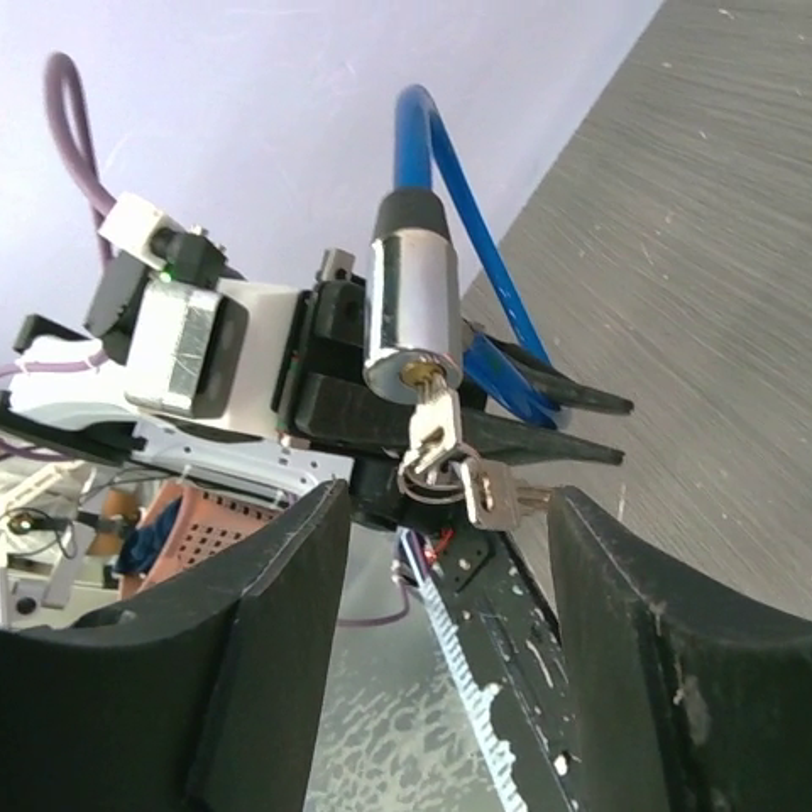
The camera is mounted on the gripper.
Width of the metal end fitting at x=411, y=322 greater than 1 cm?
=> yes
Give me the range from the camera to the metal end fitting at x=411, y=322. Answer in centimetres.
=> It's about 16.1 cm away.
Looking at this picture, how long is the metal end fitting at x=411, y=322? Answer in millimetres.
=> around 59 mm
